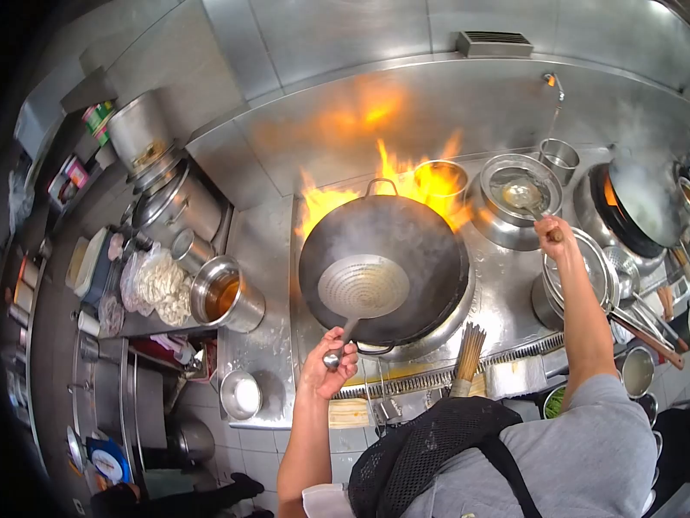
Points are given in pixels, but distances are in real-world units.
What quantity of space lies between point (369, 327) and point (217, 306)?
1.835ft

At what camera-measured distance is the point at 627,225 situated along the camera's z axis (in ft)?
1.69

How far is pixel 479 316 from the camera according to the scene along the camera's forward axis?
2.390 feet

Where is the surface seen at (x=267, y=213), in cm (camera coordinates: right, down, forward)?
(-35.6, -19.9, 115.7)

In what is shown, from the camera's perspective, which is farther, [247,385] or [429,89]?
[429,89]

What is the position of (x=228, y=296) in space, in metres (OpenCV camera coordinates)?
(-0.410, 0.127, 0.859)

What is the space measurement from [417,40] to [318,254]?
80.0 centimetres

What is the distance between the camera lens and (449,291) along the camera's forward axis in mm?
626

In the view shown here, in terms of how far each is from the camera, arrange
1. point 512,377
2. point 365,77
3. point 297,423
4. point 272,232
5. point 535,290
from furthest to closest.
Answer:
1. point 272,232
2. point 365,77
3. point 535,290
4. point 512,377
5. point 297,423

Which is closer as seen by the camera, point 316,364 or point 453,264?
point 316,364

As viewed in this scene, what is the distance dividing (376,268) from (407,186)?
0.863 ft

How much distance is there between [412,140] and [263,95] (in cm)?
64.7

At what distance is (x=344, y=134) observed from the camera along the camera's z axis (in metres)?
1.00

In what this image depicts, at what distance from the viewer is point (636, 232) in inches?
19.41

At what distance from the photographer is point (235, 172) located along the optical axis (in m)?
1.13

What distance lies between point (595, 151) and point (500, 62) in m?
0.79

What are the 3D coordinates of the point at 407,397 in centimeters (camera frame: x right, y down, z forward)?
(16.0, 38.8, 65.7)

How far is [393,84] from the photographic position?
0.83 metres

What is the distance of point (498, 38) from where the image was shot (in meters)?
0.53

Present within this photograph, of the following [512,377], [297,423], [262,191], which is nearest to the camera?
[297,423]

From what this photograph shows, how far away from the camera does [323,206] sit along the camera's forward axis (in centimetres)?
80.4

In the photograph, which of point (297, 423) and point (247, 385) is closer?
point (297, 423)

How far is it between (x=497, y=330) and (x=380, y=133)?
2.849 ft
